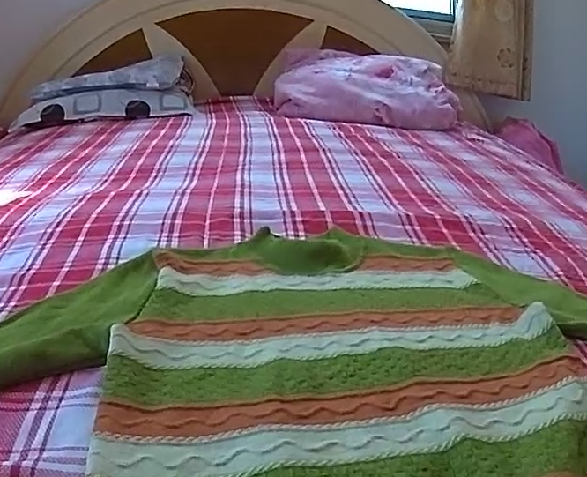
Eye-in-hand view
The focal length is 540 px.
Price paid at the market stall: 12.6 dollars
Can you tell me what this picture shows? A striped green, orange and white sweater is laid out on a bed with a red and white plaid cover, with bedding piled near an arched headboard.
Estimate, in the real 3D scene, the distance from the small knitted sweater near x=333, y=444 to the patterned pillow near x=113, y=98. Answer in cm. 154.2 cm
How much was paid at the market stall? The price paid at the market stall was 12.6 dollars.
From where the camera stands, is the patterned pillow near x=113, y=98 or the small knitted sweater near x=333, y=444 closer? The small knitted sweater
What's the depth of the point at x=282, y=463 in this frame, in cm? 30.4 cm
Okay, the point at x=142, y=201 versus the point at x=27, y=379: which one's closer to the camera? The point at x=27, y=379
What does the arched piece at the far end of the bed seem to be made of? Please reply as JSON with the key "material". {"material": "wood"}
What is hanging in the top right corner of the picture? A beige patterned curtain
